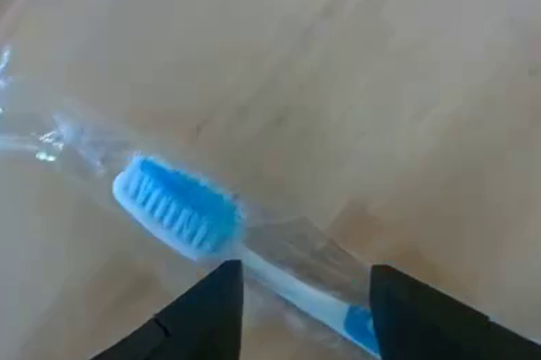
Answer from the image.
Prompt: Within 1.4 inches, is the end effector aimed at the wrapped toothbrush at (223, 233)? True or false?
Response: true

